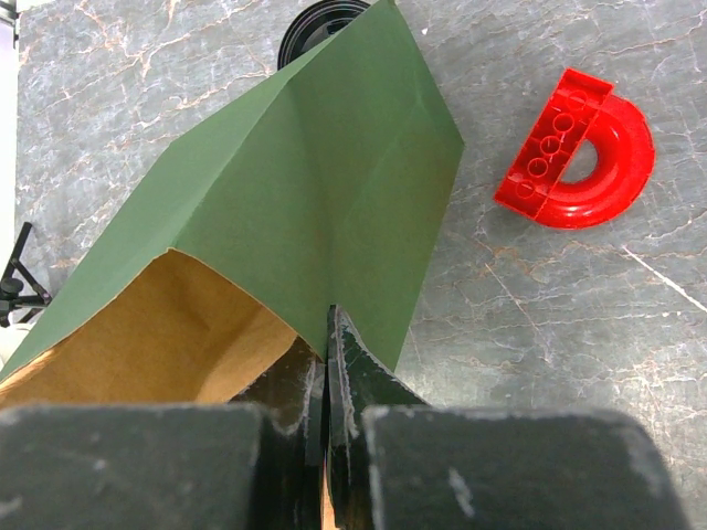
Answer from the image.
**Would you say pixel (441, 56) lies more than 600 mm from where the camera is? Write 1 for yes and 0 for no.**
0

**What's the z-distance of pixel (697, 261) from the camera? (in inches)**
12.0 in

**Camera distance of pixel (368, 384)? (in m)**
0.088 m

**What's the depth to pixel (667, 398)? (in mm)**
312 mm

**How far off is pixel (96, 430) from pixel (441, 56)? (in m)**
0.392 m

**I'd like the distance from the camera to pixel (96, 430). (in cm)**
3.2 cm

